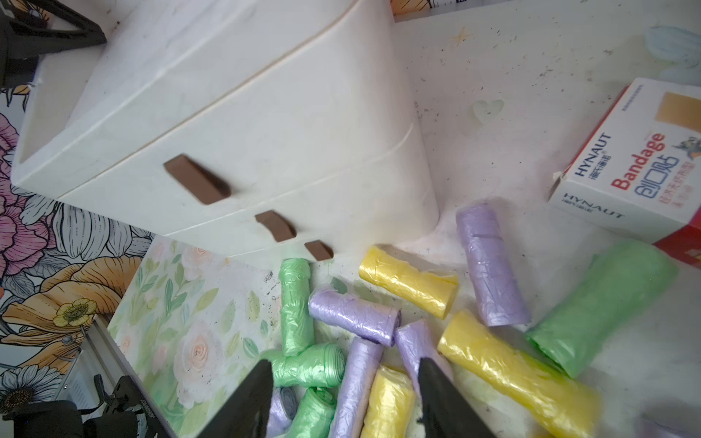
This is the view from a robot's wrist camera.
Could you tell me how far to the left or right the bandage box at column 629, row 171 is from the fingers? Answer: 21.8 cm to the right.
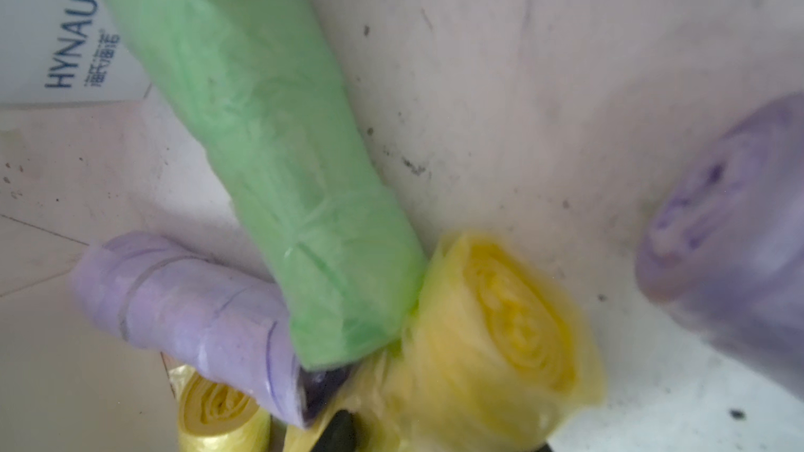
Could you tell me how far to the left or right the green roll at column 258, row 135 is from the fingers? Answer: 3.7 cm to the left.
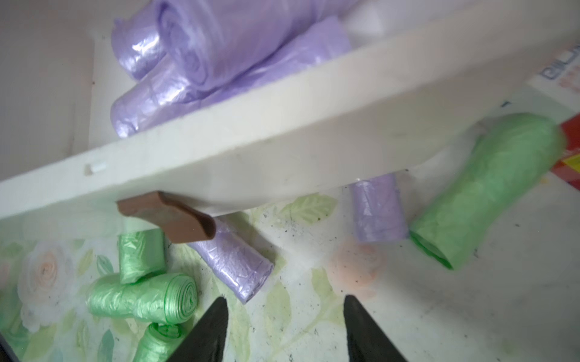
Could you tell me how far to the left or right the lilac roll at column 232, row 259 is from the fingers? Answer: 4.4 cm to the left.
